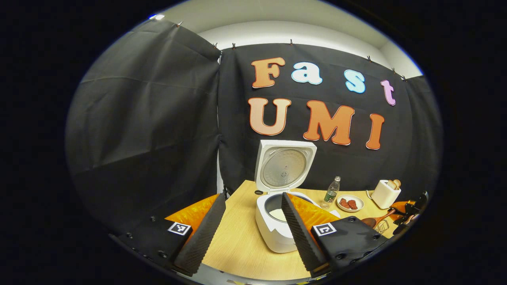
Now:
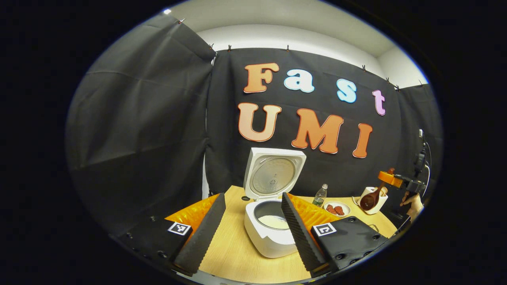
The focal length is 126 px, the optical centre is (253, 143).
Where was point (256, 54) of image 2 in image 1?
[260, 50]
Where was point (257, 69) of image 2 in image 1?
[264, 64]
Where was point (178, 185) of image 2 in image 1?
[193, 180]
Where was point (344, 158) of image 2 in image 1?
[358, 150]
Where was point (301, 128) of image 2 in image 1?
[312, 120]
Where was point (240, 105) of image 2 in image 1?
[250, 100]
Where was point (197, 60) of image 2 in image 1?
[203, 60]
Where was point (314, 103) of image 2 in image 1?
[323, 95]
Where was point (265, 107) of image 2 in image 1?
[275, 101]
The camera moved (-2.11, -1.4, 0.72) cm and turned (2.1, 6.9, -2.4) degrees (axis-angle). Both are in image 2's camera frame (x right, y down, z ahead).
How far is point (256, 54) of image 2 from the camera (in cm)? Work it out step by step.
Match in image 1: (260, 50)
Lens distortion: too large to triangulate
Estimated depth ~ 83.5 cm
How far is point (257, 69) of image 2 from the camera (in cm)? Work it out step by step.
Match in image 1: (264, 64)
Lens distortion: too large to triangulate
Estimated depth ~ 85.4 cm
